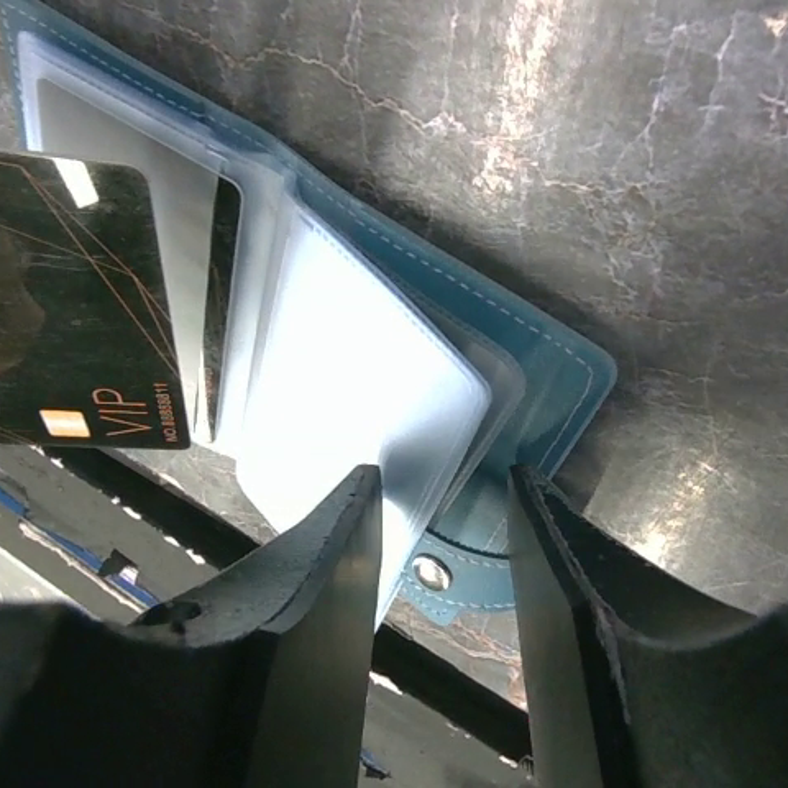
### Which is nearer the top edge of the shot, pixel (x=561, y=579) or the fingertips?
The fingertips are nearer the top of the shot than pixel (x=561, y=579).

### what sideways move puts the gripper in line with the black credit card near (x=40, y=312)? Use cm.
From here, 7.5 cm left.

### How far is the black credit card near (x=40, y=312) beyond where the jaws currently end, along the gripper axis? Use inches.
About 0.5 in, forward only.

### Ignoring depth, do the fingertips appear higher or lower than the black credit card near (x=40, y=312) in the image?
The fingertips are lower in the image.

